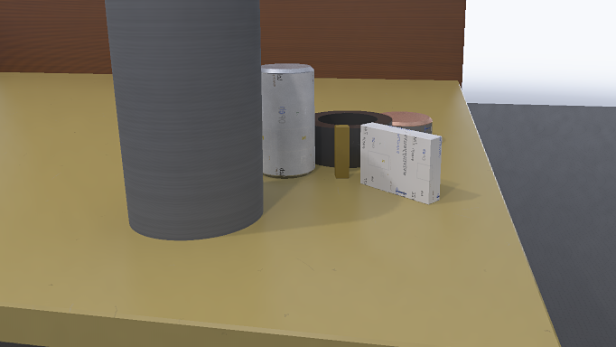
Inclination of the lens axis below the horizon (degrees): 17
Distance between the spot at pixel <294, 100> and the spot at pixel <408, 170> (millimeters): 145
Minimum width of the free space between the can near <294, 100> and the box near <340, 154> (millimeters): 26
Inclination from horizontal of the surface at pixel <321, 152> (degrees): 90
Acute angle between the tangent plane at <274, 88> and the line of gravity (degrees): 0
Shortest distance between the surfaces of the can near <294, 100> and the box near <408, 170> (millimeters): 63
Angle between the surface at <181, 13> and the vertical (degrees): 0
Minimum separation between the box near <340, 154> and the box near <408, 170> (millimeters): 22
